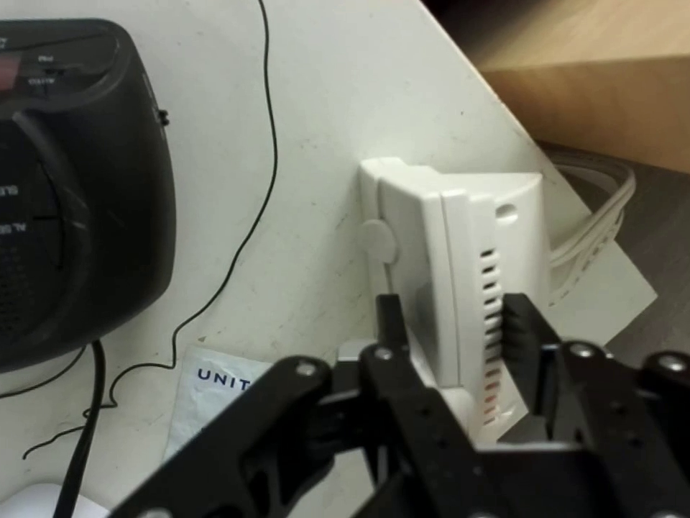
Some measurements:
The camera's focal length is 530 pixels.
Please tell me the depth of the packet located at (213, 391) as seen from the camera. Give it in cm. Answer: It's 22.8 centimeters away.
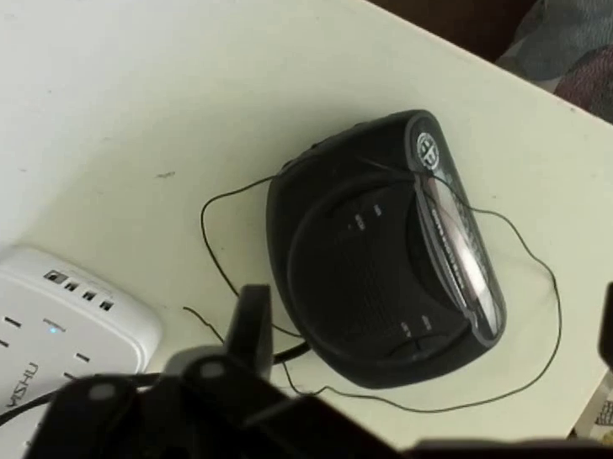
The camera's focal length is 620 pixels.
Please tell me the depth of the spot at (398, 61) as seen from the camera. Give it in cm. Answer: It's 31.8 centimeters away.
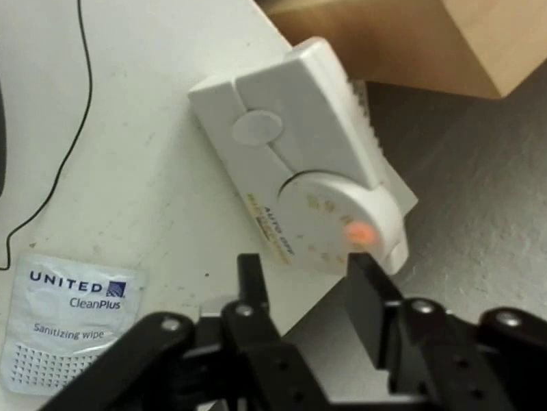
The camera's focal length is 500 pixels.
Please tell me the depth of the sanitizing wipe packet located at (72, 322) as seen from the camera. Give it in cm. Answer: It's 24.4 centimeters away.
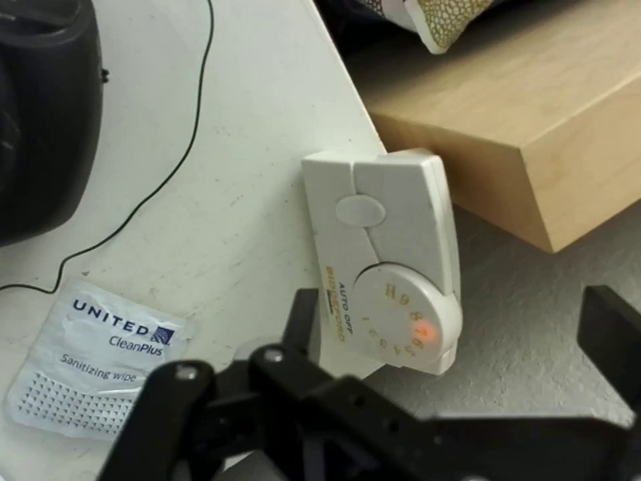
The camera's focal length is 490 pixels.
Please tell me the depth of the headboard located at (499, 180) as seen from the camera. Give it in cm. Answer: It's 20.3 centimeters away.
